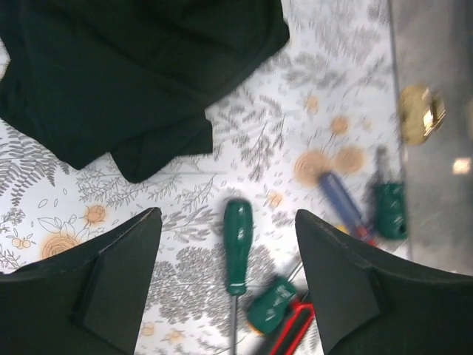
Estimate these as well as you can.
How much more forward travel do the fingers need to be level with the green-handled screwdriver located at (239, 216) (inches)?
2.8 inches from the fingertips.
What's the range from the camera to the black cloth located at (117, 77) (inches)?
Close to 10.1 inches.
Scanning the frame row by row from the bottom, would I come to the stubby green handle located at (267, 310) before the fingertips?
Yes.
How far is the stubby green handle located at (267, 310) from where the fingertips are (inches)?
roughly 7.0 inches
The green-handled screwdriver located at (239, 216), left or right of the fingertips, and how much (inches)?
Close to 0.4 inches right.
